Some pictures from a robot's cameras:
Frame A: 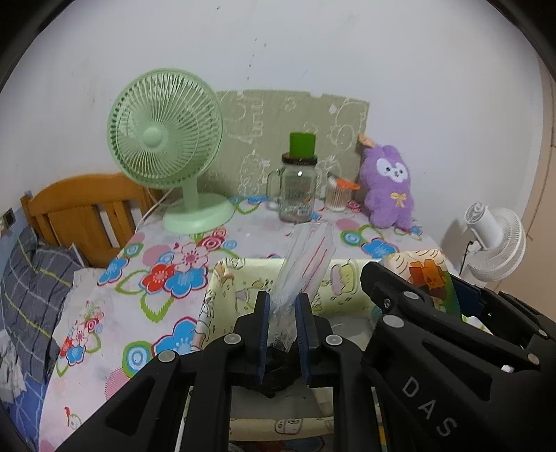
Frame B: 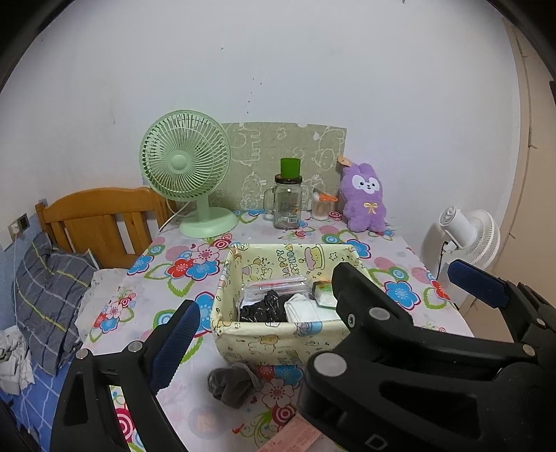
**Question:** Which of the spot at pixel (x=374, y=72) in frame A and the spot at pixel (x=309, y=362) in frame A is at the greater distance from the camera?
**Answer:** the spot at pixel (x=374, y=72) in frame A

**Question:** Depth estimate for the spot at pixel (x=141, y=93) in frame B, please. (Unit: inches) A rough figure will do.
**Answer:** 18 inches

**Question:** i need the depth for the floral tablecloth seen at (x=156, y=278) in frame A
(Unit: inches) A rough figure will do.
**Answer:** 12 inches

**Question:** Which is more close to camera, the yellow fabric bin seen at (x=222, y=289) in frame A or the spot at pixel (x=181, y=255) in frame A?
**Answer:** the yellow fabric bin seen at (x=222, y=289) in frame A

